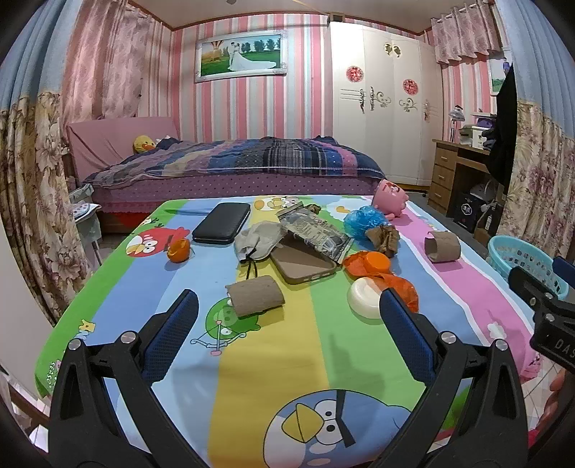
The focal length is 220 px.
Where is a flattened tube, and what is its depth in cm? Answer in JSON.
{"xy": [256, 296], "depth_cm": 23.1}
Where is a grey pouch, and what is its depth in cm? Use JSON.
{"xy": [260, 240], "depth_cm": 34.0}
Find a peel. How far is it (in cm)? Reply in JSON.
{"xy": [179, 249], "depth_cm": 31.7}
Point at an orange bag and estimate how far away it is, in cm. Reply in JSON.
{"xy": [388, 277], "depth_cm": 25.0}
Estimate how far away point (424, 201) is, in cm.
221.6
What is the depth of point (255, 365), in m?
0.17
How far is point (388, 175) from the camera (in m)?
2.57
